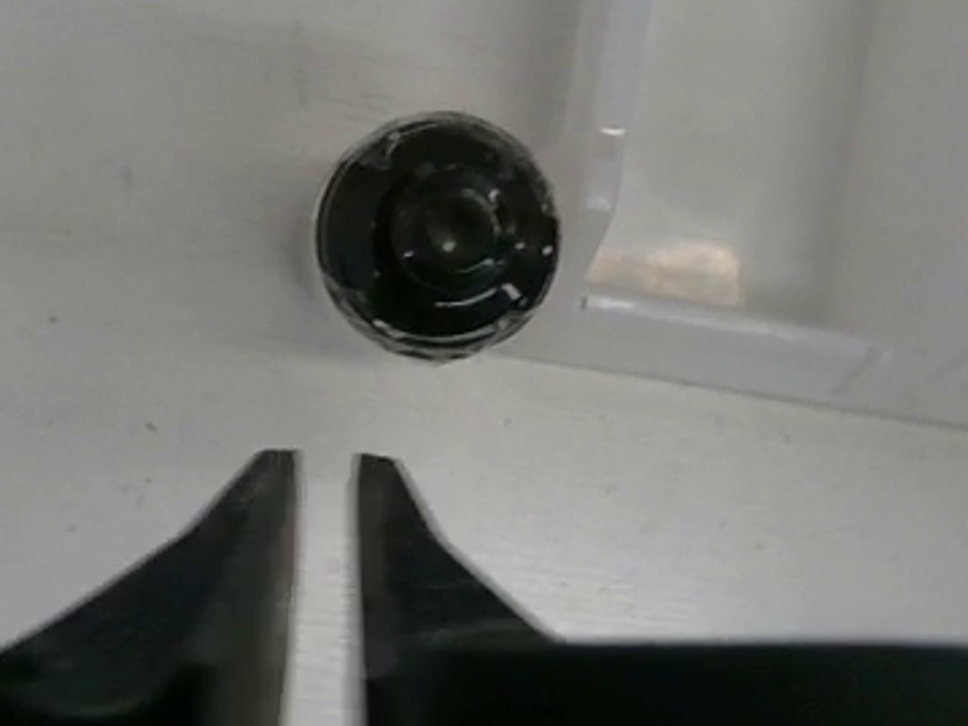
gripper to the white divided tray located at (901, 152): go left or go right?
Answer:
right
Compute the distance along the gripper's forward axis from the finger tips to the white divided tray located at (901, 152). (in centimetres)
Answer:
17.3 cm
